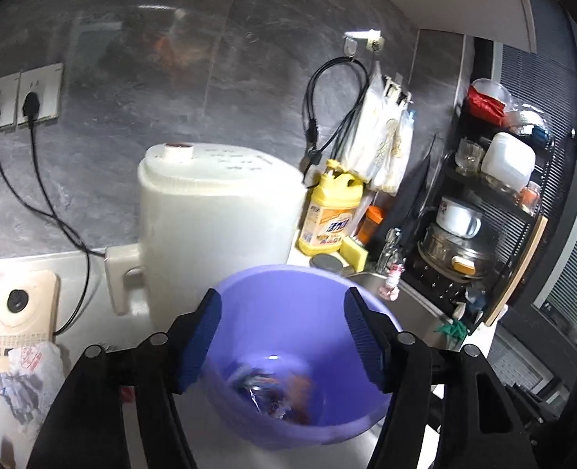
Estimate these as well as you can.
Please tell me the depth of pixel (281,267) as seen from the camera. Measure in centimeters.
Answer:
27 cm.
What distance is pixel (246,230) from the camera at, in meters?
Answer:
Depth: 0.24 m.
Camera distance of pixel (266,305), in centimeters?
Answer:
It's 28 cm away.
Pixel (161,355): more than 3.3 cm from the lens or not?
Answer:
yes
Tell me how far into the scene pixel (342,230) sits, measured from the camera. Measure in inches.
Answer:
It's 24 in away.
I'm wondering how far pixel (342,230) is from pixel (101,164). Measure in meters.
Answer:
Somewhere around 0.56 m.
